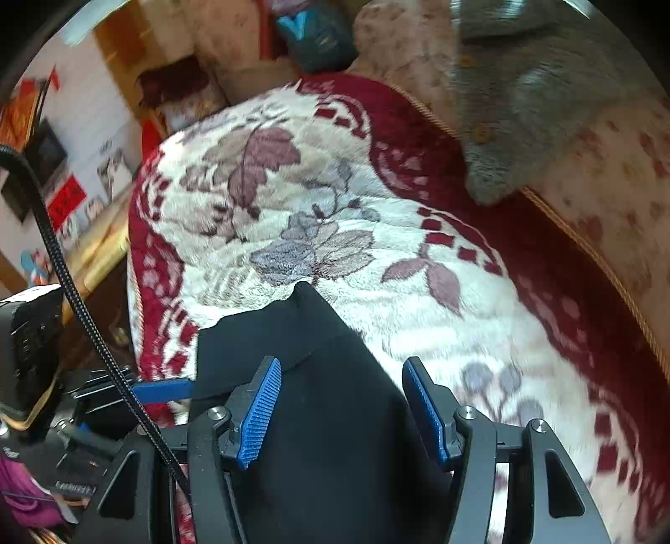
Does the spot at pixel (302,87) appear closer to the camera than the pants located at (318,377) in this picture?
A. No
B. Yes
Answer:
A
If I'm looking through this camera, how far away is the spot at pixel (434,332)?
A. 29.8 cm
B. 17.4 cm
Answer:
B
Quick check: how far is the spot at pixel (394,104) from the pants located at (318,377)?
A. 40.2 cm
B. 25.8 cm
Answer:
A
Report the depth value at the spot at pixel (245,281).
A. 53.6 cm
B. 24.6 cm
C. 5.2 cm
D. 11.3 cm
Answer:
B
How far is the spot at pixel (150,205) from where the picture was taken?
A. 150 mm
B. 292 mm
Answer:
B
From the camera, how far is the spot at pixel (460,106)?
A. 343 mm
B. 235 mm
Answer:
B
